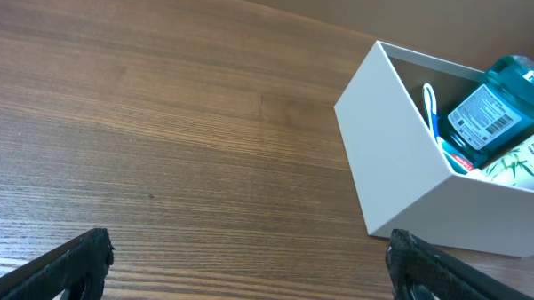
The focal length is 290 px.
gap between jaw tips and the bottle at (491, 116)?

Estimated at 35.8 centimetres.

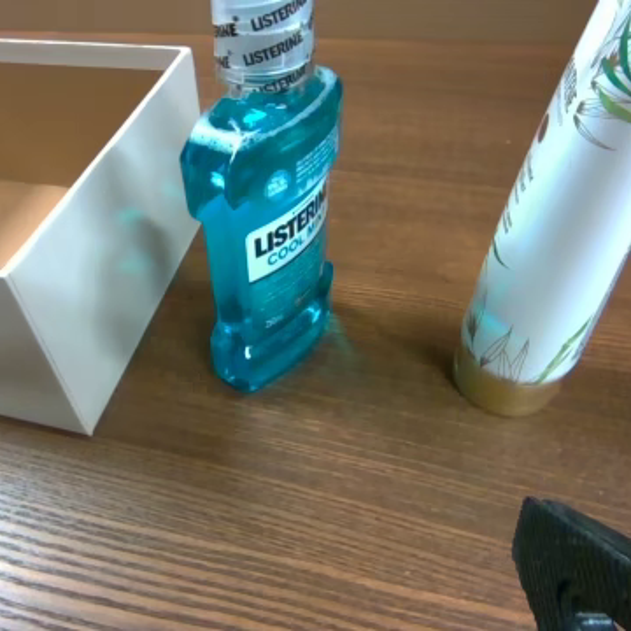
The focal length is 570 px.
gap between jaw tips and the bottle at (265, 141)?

Estimated at 13.3 centimetres.

